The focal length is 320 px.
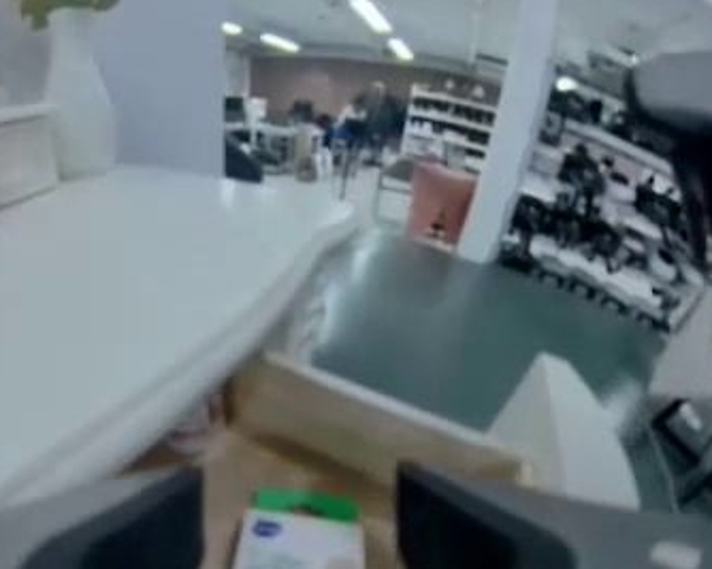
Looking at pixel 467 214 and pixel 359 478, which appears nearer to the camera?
pixel 359 478

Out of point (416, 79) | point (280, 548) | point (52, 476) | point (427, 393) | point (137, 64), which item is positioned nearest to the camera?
point (52, 476)

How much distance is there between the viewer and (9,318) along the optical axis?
9.6cm

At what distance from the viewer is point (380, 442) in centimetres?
19.0

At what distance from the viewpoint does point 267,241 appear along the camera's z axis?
0.689 feet

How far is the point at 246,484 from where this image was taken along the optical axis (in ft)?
0.62

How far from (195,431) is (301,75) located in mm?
5756

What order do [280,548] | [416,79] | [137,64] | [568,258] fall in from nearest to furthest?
[280,548] < [137,64] < [568,258] < [416,79]

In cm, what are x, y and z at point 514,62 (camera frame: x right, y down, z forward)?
(103.4, -138.3, 178.8)

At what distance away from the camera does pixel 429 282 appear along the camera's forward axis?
1978mm

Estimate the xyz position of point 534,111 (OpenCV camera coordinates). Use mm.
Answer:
(1128, -1069, 1834)

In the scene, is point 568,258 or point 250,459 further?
point 568,258

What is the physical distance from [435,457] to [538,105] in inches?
91.66

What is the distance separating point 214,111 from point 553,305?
2.17 metres

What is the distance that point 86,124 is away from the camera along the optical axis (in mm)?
271

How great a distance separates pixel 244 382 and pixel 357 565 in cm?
13.8

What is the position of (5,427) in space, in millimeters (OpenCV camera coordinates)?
(-111, 45, 60)

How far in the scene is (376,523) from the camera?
182 millimetres

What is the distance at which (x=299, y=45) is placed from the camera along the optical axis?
178.51 inches

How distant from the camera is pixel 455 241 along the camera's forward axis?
2.57 m

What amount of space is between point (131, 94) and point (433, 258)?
7.098 feet

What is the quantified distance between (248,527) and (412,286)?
1794mm

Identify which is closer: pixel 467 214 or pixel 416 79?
pixel 467 214
